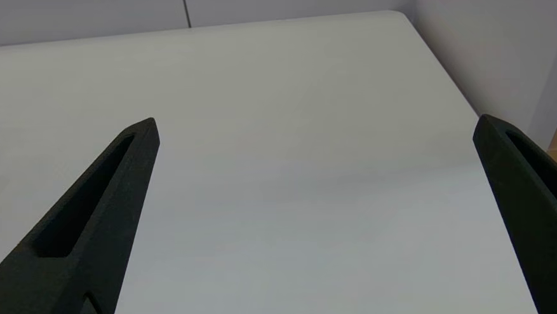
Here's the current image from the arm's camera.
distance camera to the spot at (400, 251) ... 12.5 inches
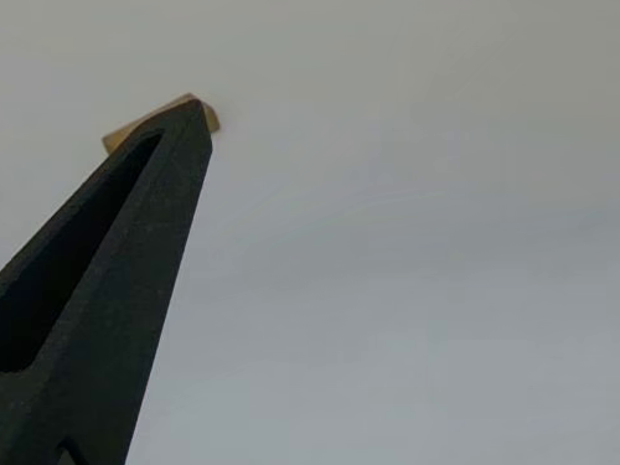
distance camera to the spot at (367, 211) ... 15.7 inches
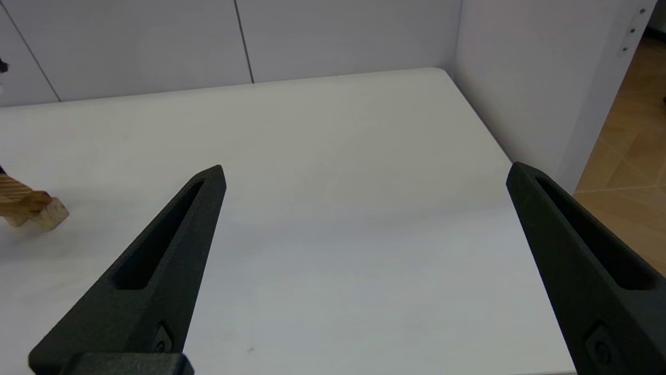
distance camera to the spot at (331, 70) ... 27.3 inches
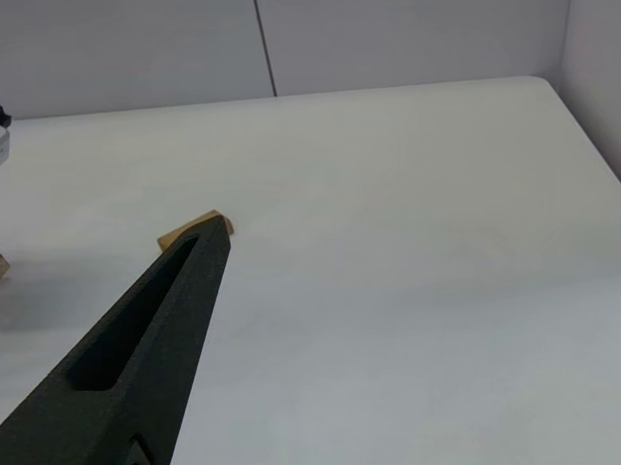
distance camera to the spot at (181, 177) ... 22.6 inches
